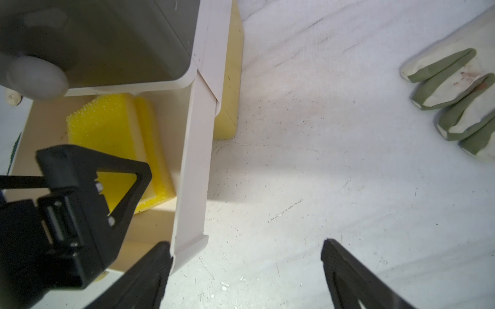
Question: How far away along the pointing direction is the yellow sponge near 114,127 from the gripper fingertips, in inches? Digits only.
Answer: 4.0

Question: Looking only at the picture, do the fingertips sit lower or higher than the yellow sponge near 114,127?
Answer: lower

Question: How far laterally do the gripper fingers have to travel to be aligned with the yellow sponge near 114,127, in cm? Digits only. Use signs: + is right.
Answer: -13.1

